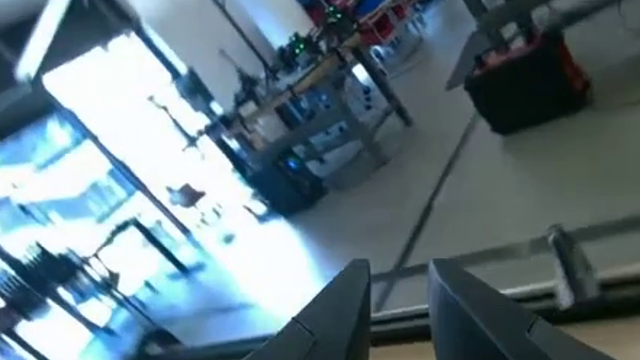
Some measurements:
- more distant of the surface at column 491, row 106 / the surface at column 441, row 96: the surface at column 441, row 96
- more distant of the surface at column 186, row 311 / the surface at column 608, row 260: the surface at column 186, row 311
- more distant of the surface at column 456, row 198 / the surface at column 240, row 122: the surface at column 240, row 122
- depth of the surface at column 414, row 167: 309 cm
- estimated 3D distance, the surface at column 414, row 167 to the surface at column 441, row 96: 106 cm
- the surface at column 186, row 311 ↔ the surface at column 456, row 198 distance: 263 cm
